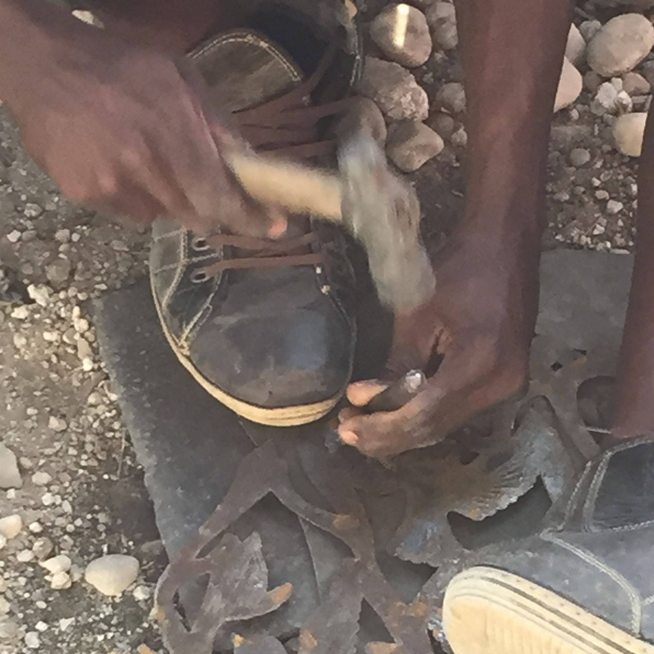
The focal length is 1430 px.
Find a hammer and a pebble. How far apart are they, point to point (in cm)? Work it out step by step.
Hammer: pixel (353, 208), depth ≈ 66.2 cm
Pebble: pixel (393, 90), depth ≈ 107.5 cm
Gap in the image plane ≈ 12.9 cm
Depth gap = 107.5 - 66.2 = 41.3 cm
Distance = √(gap in the image plane² + depth gap²) = √(12.9² + 41.3²) = 43.3 cm
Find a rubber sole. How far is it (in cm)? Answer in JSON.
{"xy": [244, 407], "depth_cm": 91.6}
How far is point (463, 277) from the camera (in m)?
0.853
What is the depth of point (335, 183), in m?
0.661
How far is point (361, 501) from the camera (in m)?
0.912
